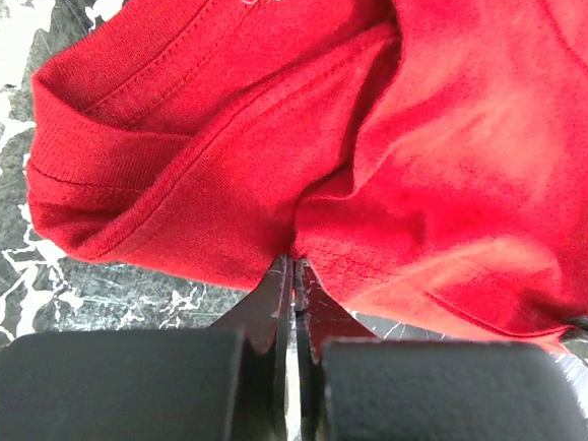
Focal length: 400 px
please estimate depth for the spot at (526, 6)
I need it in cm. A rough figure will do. 15 centimeters.
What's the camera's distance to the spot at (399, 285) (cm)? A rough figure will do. 18 centimeters.
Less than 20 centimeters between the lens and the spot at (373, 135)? Yes.
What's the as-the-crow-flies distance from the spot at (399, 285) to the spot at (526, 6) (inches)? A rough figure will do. 5 inches.
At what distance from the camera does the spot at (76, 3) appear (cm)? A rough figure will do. 10 centimeters.
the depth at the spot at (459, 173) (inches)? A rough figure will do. 7 inches.
